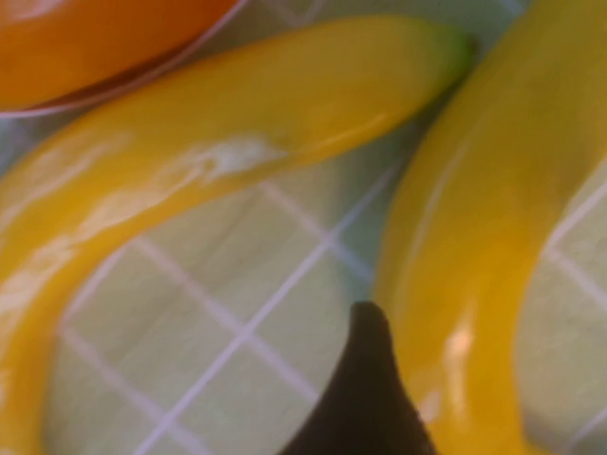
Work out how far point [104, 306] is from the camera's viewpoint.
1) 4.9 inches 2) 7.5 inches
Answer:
2
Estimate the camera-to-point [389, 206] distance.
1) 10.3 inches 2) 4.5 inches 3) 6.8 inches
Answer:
3
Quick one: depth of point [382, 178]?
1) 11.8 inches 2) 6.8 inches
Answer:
2
